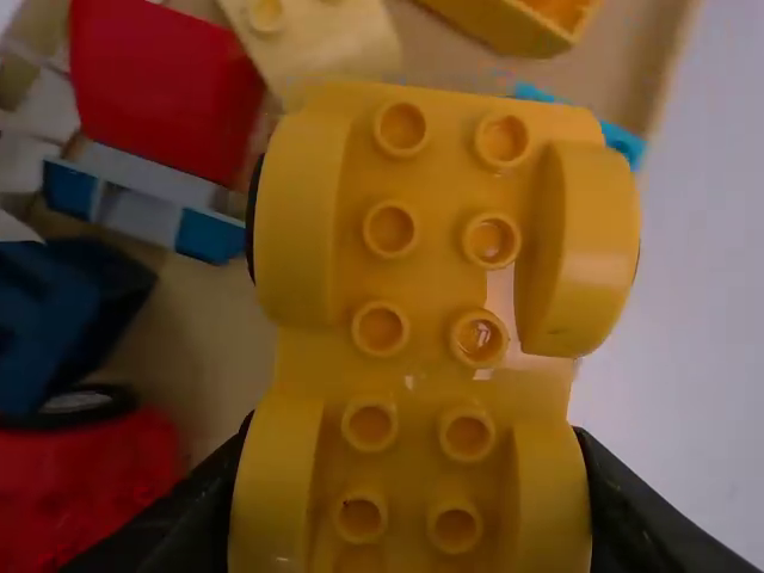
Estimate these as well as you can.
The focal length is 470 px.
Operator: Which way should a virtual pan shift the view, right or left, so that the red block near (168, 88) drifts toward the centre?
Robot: left
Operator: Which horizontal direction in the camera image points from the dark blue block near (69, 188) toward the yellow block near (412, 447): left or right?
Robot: right
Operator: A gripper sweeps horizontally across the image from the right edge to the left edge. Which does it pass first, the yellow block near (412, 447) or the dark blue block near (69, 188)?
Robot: the yellow block
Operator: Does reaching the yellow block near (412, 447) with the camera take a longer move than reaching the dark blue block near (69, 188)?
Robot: no
